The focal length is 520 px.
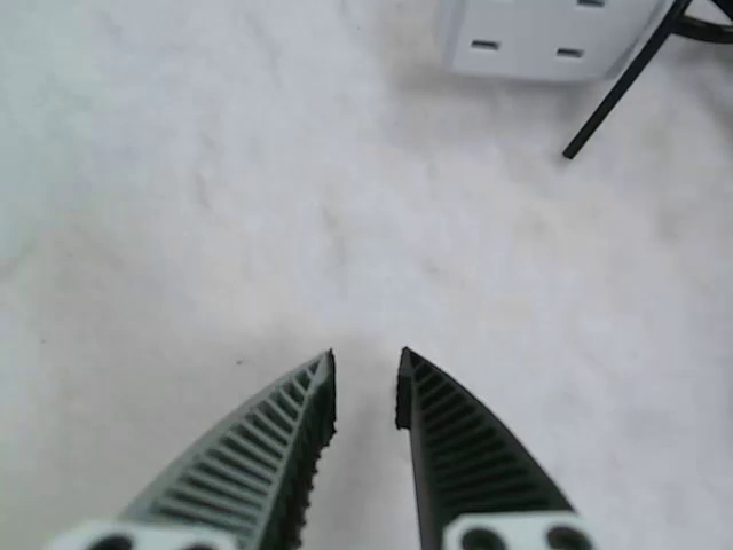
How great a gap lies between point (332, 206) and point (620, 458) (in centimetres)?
9.9

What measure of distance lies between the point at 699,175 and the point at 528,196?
0.043m

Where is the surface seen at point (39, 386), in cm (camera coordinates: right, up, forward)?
(-9.7, -3.3, 15.4)

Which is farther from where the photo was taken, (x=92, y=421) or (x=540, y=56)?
(x=92, y=421)

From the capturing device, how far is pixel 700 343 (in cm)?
12.8

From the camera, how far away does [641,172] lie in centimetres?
13.6

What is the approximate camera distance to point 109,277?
15.6 centimetres

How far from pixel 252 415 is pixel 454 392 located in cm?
4.2

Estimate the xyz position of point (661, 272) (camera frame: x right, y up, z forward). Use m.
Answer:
(0.075, 0.001, 0.132)

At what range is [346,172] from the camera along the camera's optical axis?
0.490ft

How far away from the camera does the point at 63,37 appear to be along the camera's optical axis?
0.562ft

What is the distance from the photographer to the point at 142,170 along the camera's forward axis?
0.524ft

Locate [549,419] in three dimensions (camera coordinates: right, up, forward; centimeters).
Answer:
(4.6, -3.7, 13.1)

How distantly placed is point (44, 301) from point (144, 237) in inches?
1.46

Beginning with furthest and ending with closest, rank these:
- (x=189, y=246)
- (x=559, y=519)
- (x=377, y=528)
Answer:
(x=189, y=246)
(x=377, y=528)
(x=559, y=519)

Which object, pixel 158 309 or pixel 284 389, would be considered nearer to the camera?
pixel 284 389

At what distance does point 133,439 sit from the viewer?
0.147 metres

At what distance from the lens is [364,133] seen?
150mm

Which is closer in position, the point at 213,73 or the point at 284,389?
the point at 284,389

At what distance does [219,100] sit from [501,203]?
90 millimetres

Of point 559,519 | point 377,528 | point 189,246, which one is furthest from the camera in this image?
point 189,246

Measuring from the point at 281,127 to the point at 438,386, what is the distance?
0.295 ft

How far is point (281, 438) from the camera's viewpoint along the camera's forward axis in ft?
0.321
